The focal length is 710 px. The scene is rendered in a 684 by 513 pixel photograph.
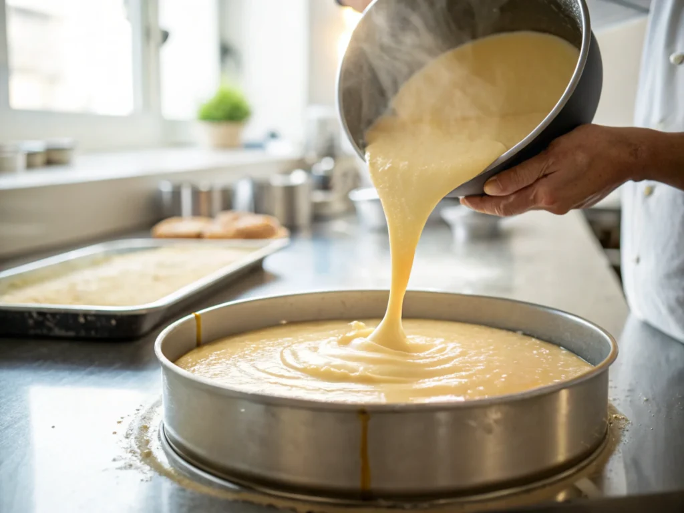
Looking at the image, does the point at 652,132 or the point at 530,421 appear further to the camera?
the point at 652,132

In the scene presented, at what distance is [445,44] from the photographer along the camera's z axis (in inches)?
47.4

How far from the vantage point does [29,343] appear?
119 cm

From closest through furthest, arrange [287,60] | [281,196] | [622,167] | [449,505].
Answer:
1. [449,505]
2. [622,167]
3. [281,196]
4. [287,60]

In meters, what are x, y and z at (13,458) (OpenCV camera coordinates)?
(-0.36, 0.22, 0.77)

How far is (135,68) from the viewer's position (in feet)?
11.7

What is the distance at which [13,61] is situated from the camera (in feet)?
8.52

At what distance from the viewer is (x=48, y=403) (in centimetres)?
93

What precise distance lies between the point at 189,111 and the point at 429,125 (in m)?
3.33

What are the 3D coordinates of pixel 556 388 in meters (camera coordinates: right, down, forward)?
(0.21, 0.13, 0.69)

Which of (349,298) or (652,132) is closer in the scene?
(652,132)

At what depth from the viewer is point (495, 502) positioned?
670 mm

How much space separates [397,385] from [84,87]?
2.73 meters

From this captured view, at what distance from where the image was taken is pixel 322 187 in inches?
129

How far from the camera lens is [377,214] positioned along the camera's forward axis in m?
2.59

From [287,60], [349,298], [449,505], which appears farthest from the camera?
[287,60]

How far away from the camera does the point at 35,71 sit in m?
2.73

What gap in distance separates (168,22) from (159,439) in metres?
3.61

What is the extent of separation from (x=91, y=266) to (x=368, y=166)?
823 millimetres

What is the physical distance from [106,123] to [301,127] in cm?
150

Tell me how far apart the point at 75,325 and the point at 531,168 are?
77 cm

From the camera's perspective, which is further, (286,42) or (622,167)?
(286,42)

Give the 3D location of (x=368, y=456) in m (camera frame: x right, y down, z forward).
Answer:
(0.02, 0.19, 0.66)
